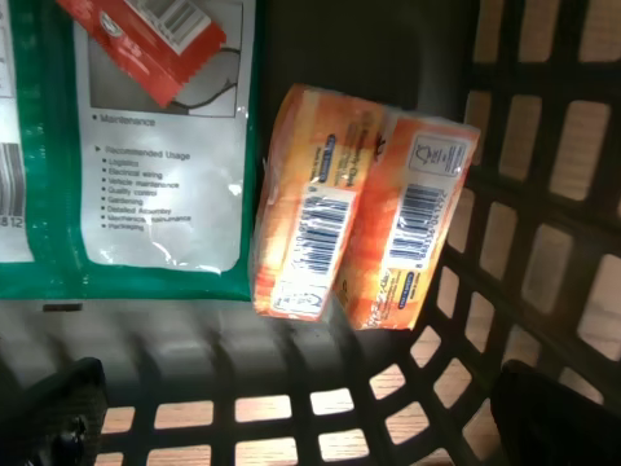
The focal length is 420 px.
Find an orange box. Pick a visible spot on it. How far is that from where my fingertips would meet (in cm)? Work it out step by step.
Where the fingertips would meet: at (293, 382), depth ≈ 9.5 cm
Orange box: at (424, 159), depth ≈ 13.3 cm
Ahead = object depth - fingertip depth = 13.3 - 9.5 = 3.8 cm
Right of the fingertips ≈ 4.1 cm
Down from the fingertips ≈ -5.7 cm
Total distance = sqrt(ahead^2 + right^2 + down^2) = sqrt(3.8^2 + 4.1^2 + (-5.7)^2) = 8.0 cm
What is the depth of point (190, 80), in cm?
15.1
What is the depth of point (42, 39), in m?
0.143
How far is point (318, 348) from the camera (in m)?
0.221
